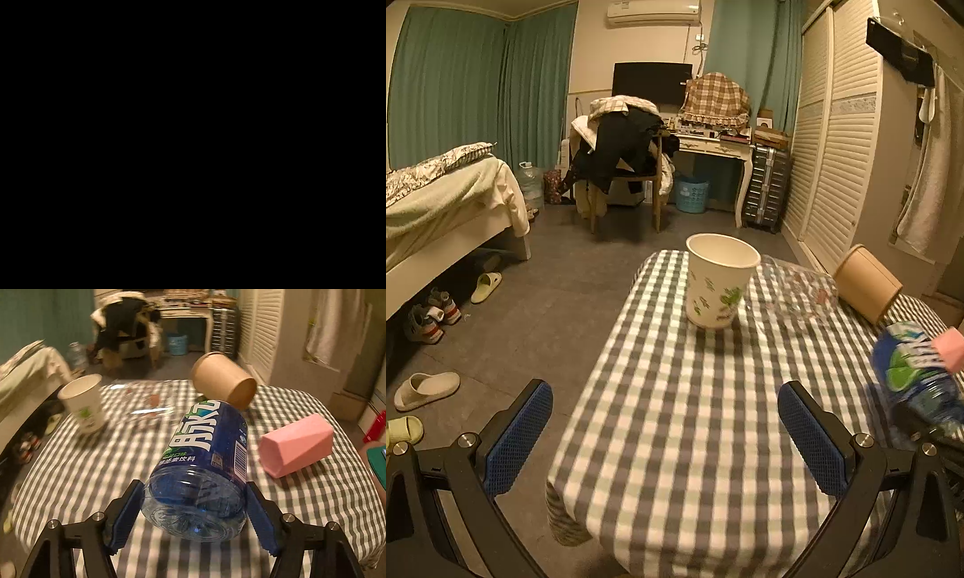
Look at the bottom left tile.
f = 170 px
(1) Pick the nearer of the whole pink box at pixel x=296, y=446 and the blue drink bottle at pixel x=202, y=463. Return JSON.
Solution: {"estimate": "blue drink bottle"}
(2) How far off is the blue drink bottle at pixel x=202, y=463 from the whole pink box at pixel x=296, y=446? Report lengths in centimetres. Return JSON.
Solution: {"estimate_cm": 12.6}
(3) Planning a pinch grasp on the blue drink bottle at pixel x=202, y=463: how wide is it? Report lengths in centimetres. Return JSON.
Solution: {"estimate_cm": 5.7}
